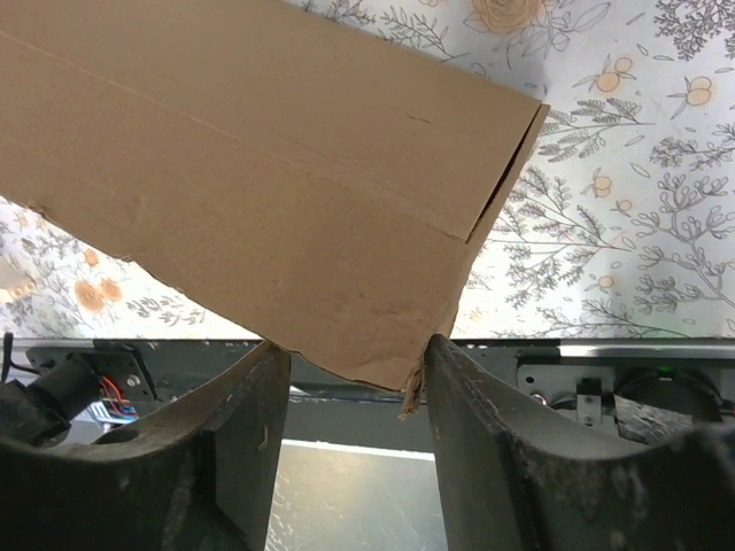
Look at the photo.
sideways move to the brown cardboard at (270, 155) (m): left 0.030
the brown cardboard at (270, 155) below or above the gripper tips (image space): above
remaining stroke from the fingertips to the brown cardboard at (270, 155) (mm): 65
